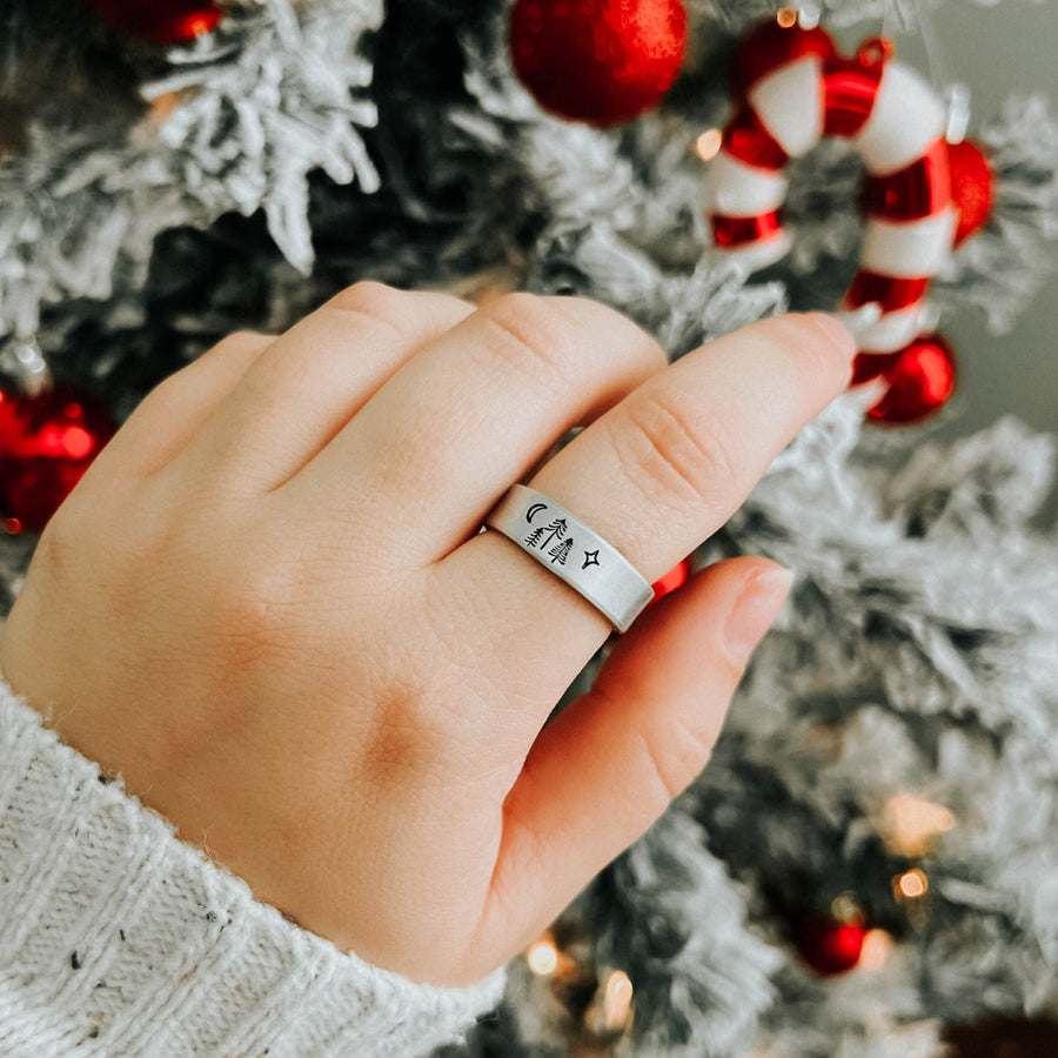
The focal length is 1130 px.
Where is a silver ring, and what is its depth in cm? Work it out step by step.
Location: (573, 554)
Opposite edges: (503, 497), (642, 609)
Apparent size = √((642 − 503)² + (609 − 497)²) = 179 px
Real size ≈ 2.0 cm
Distance from the camera = focal length × real size ÷ apparent size = 1130 × 2.0 ÷ 179 = 12.6 cm
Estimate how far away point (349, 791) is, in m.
0.128
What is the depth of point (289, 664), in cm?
12.9
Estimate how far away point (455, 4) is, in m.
0.164
